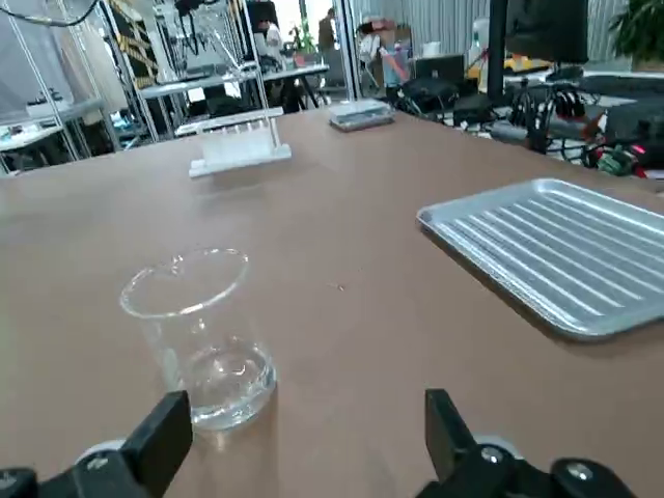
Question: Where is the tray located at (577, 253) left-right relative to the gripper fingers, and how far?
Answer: right: 23.4 centimetres

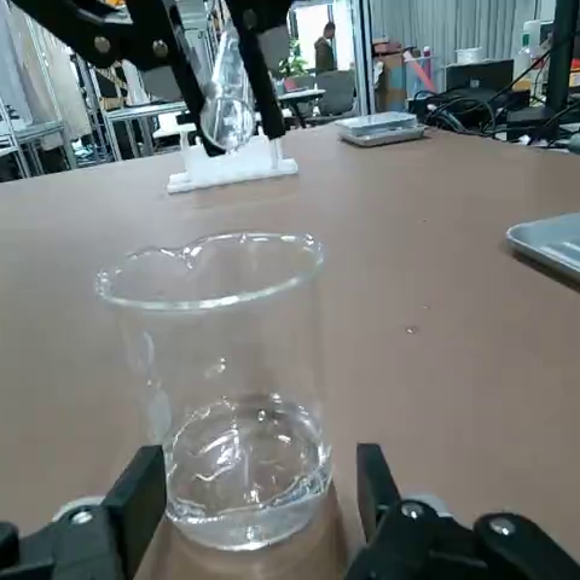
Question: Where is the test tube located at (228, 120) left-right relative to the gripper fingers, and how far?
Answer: left: 2.6 centimetres

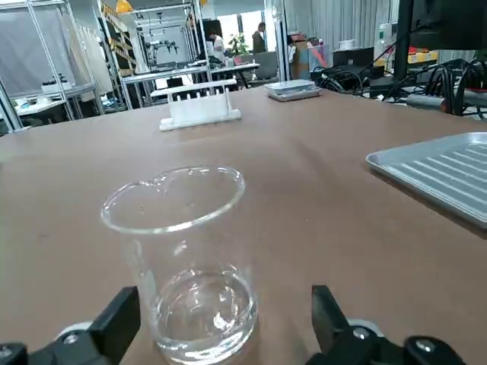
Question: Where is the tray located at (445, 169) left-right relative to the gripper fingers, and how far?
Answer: right: 24.8 centimetres

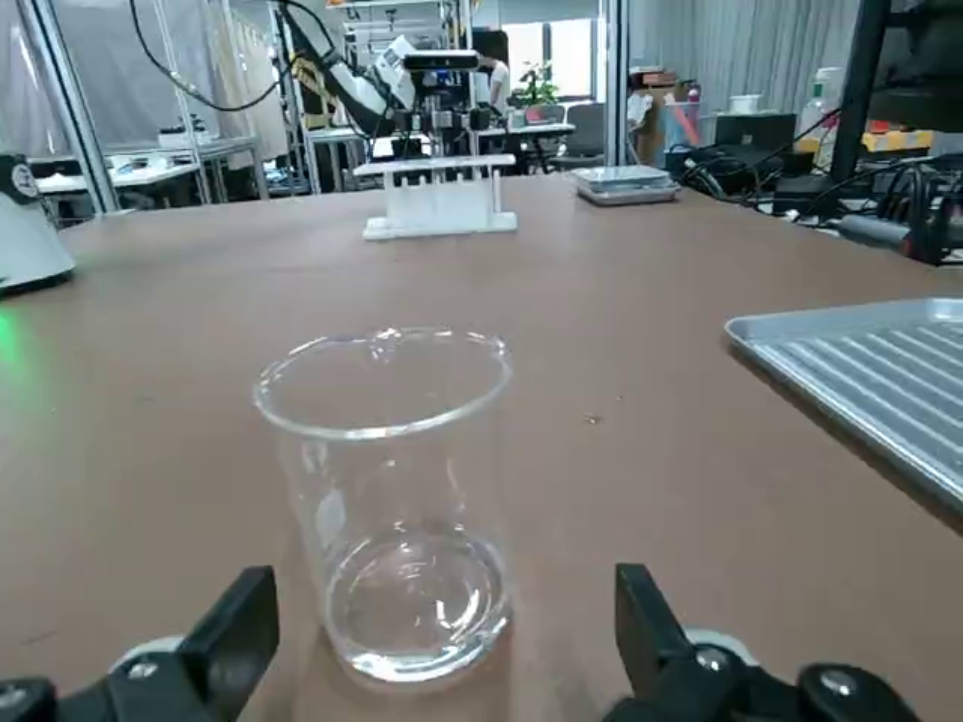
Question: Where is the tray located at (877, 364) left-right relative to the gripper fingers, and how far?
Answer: right: 25.8 centimetres

